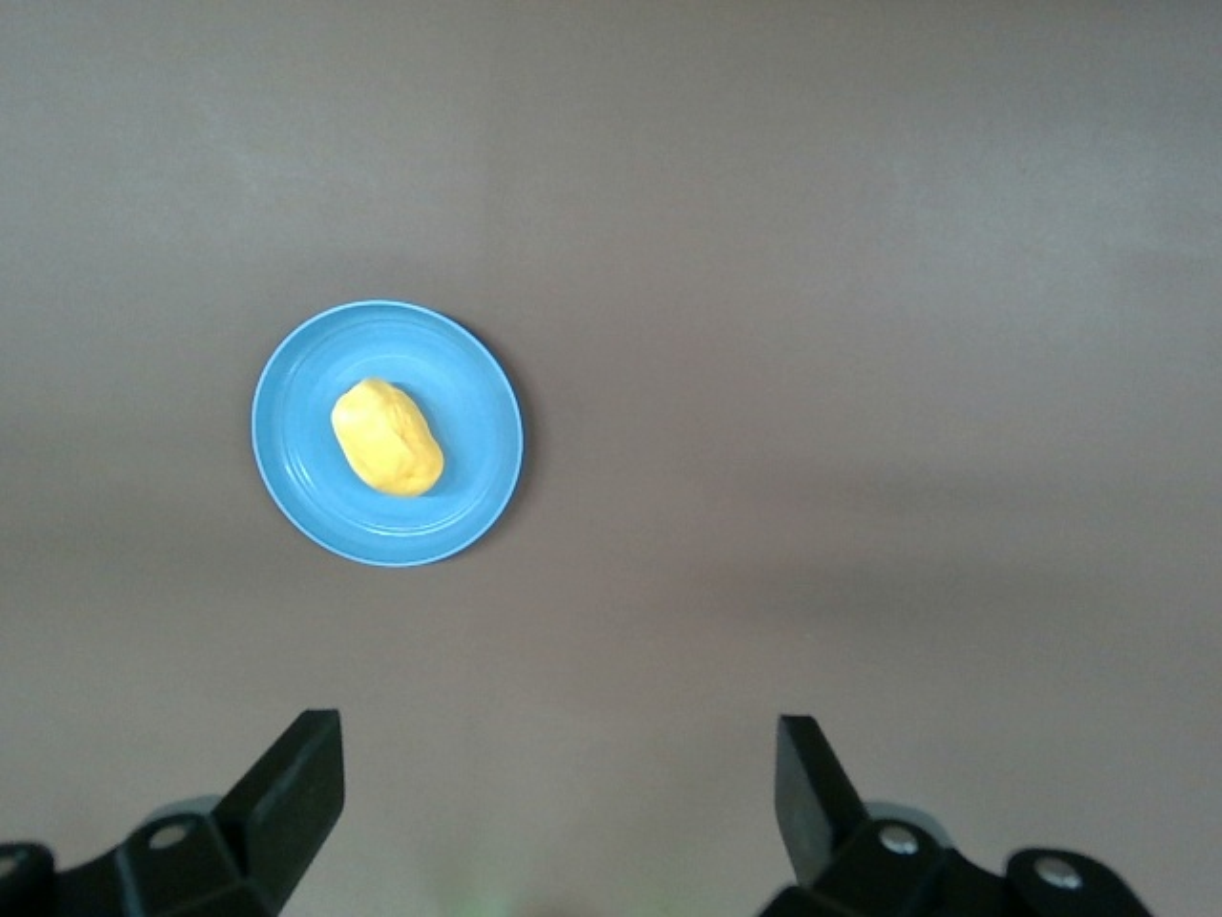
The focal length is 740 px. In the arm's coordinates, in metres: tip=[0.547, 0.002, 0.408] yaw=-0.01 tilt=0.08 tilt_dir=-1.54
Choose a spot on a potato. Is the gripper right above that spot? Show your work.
Potato: pixel (388, 438)
Going straight down, the gripper lands at: (594, 435)
Gap right in the picture ≈ -0.142 m
Gap up in the picture ≈ 0.009 m
Picture right, in the arm's axes = (cos(yaw), sin(yaw)) = (cos(-0.01), sin(-0.01)) = (1.000, -0.010)
Picture up, in the arm's axes = (-sin(yaw), cos(yaw)) = (0.010, 1.000)
Move = gap right · picture right + gap up · picture up = -0.142 · (1.000, -0.010) + 0.009 · (0.010, 1.000) = (-0.142, 0.010) m
New position = tip + move = (0.547, 0.002) + (-0.142, 0.010) = (0.405, 0.012) m
Distance to move = √((-0.142)² + 0.010²) = 0.142 m
Lined up (within 0.02 m)? 0.142 ≥ 0.02, so no
